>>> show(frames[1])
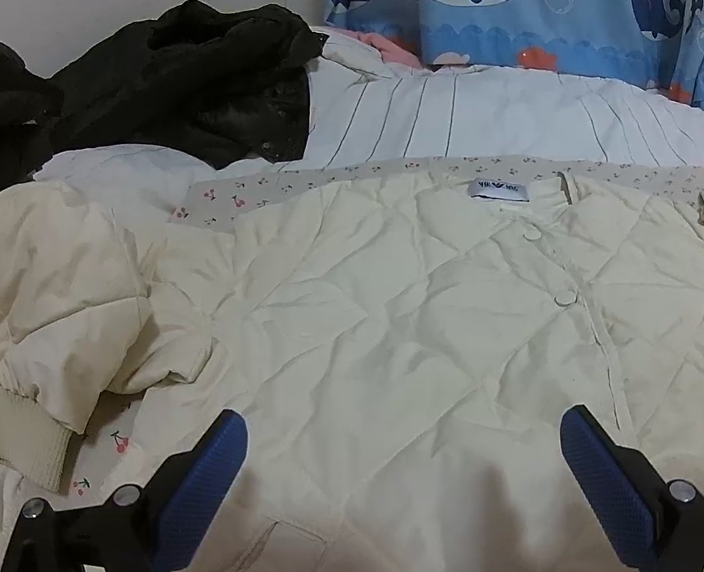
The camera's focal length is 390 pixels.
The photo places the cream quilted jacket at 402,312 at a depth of 10 inches.
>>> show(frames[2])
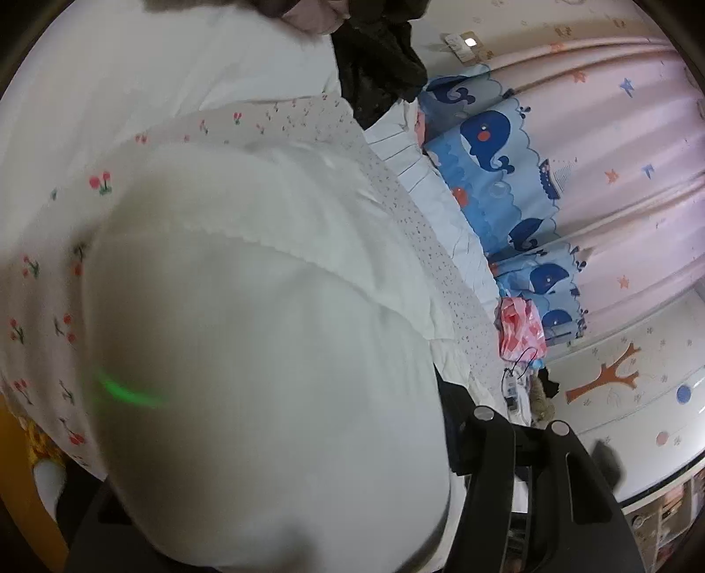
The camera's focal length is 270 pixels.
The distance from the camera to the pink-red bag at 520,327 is 36 inches.
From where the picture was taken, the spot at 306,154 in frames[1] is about 21 inches away.
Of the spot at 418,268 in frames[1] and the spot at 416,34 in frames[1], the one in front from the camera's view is the spot at 418,268 in frames[1].
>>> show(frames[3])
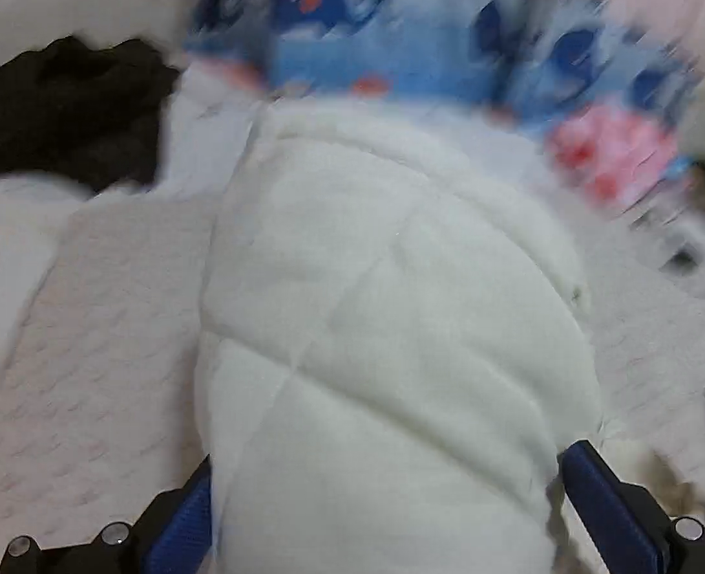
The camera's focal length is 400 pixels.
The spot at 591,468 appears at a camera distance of 3 inches.
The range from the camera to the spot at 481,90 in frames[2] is 30 inches.
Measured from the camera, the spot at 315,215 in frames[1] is 14 inches away.
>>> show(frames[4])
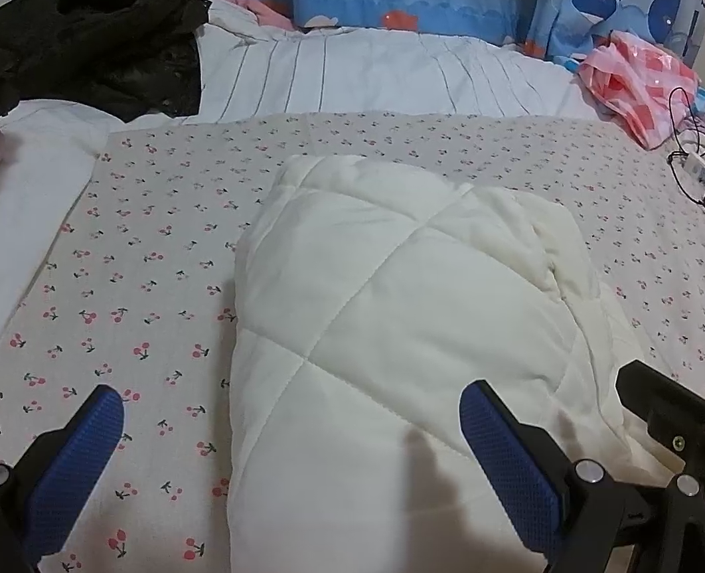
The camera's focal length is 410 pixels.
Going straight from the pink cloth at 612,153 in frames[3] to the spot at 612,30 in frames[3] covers 17 inches.
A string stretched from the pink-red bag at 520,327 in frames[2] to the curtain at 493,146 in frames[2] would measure 29 inches.
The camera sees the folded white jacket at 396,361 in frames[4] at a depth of 6 inches.
